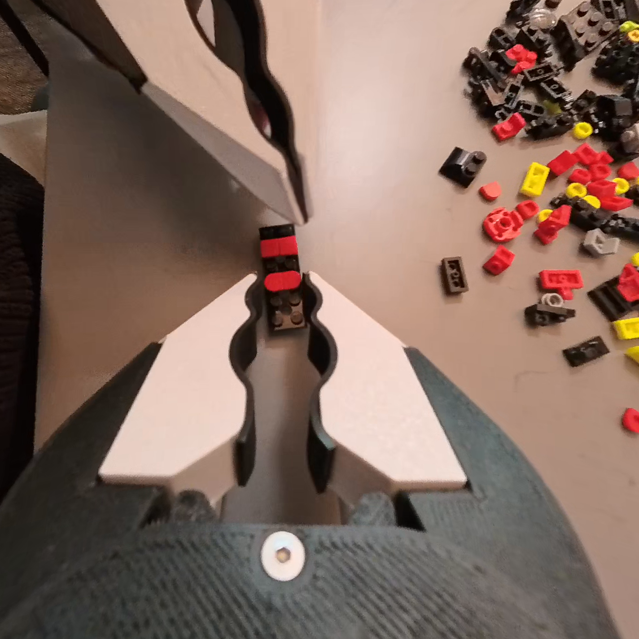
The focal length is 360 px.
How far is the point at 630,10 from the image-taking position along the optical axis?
0.209 metres

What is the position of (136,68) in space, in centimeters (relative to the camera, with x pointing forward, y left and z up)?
(8.6, 4.8, 6.5)

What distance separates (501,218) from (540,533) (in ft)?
0.477

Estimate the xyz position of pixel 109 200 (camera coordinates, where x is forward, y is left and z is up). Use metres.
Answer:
(0.161, 0.101, 0.057)

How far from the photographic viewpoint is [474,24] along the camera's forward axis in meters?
0.205

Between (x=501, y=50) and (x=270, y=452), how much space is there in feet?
0.747

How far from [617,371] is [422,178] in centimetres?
11.8

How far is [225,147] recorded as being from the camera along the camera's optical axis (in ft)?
0.345

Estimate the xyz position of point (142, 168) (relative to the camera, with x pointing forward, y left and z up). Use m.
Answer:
(0.166, 0.088, 0.074)

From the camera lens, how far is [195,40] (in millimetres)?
90

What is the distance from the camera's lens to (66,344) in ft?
0.475

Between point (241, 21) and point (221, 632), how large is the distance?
141 mm

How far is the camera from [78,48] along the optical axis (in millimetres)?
177

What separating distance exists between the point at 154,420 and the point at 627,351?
189 mm

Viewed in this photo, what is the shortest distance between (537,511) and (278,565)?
0.043 meters

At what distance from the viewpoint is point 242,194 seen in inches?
6.64

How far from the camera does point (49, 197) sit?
157 mm

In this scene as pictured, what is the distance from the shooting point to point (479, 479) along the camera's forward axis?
6.8 centimetres
